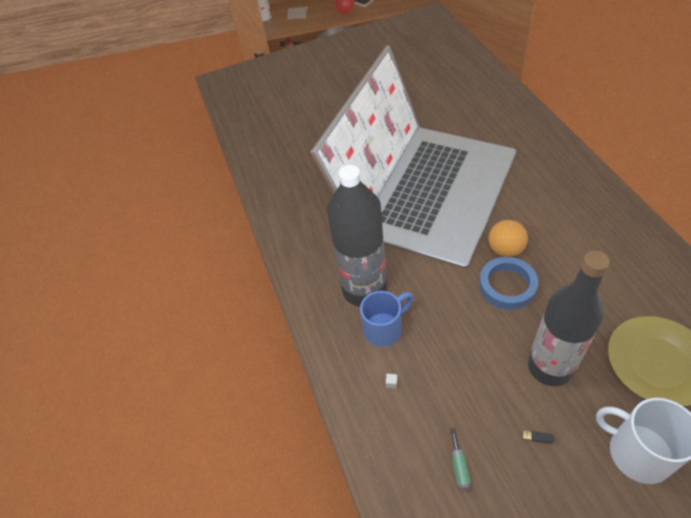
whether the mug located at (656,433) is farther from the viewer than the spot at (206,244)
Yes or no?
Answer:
No.
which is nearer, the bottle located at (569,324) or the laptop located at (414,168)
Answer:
Of the bottle located at (569,324) and the laptop located at (414,168), the one in front from the camera's view is the bottle.
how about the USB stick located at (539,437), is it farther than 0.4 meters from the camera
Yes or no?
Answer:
Yes.
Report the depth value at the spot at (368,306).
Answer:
The distance between the camera and the spot at (368,306) comes out to 0.99 meters.
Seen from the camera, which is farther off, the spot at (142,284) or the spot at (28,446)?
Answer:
Checking the spot at (142,284) against the spot at (28,446), the farther from the camera turns out to be the spot at (142,284).
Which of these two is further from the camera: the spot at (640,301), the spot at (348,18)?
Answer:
Of the spot at (640,301) and the spot at (348,18), the one with the larger depth is the spot at (348,18).
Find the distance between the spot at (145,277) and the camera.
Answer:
The depth of the spot at (145,277) is 2.14 meters.
